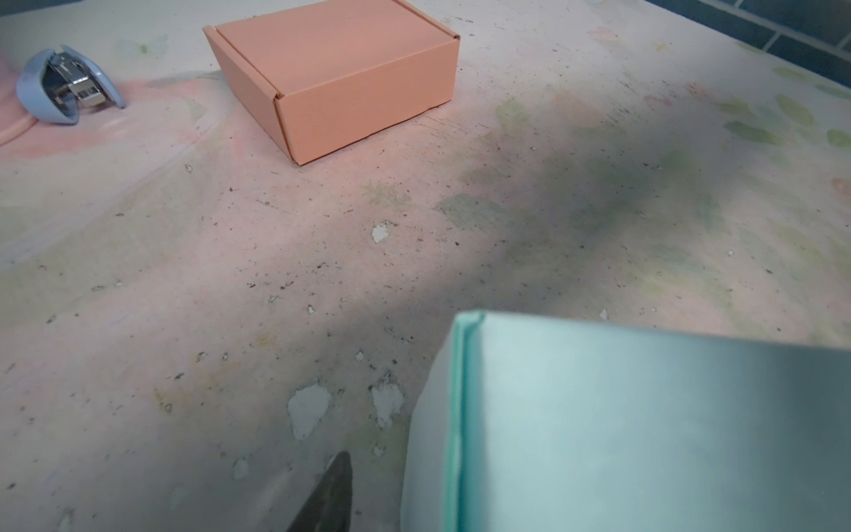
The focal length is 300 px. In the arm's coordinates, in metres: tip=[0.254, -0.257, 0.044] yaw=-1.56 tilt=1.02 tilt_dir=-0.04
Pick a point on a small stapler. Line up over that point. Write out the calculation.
Small stapler: pixel (60, 80)
Going straight down, the gripper lands at: (403, 470)
Error right in the picture ≈ -0.239 m
Error up in the picture ≈ 0.219 m
Picture right, in the arm's axes = (cos(yaw), sin(yaw)) = (cos(-1.56), sin(-1.56)) = (0.011, -1.000)
Picture up, in the arm's axes = (-sin(yaw), cos(yaw)) = (1.000, 0.011)
Move = error right * picture right + error up * picture up = -0.239 * (0.011, -1.000) + 0.219 * (1.000, 0.011) = (0.216, 0.241) m
Goal = tip + move = (0.254, -0.257) + (0.216, 0.241) = (0.470, -0.016) m
Distance to move = sqrt(0.216^2 + 0.241^2) = 0.324 m
Lined up before moving (within 0.02 m)? 0.324 >= 0.02, so no
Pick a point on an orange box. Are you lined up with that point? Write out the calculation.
Orange box: pixel (332, 69)
Going straight down, the gripper lands at: (403, 470)
Error right in the picture ≈ -0.051 m
Error up in the picture ≈ 0.208 m
Picture right, in the arm's axes = (cos(yaw), sin(yaw)) = (cos(-1.56), sin(-1.56)) = (0.011, -1.000)
Picture up, in the arm's axes = (-sin(yaw), cos(yaw)) = (1.000, 0.011)
Move = error right * picture right + error up * picture up = -0.051 * (0.011, -1.000) + 0.208 * (1.000, 0.011) = (0.207, 0.053) m
Goal = tip + move = (0.254, -0.257) + (0.207, 0.053) = (0.461, -0.204) m
Distance to move = sqrt(0.207^2 + 0.053^2) = 0.214 m
Lined up (within 0.02 m)? 0.214 >= 0.02, so no
